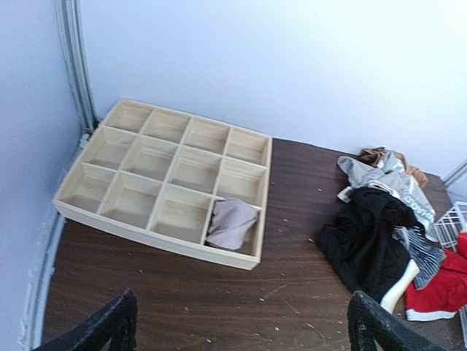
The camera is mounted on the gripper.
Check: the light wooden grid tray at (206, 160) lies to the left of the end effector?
Yes.
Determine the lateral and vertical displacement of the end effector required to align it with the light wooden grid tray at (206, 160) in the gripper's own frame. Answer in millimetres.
The gripper should go 67 mm left and 62 mm down.
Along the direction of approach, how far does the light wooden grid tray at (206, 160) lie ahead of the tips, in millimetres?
Roughly 352 mm ahead of the tips.
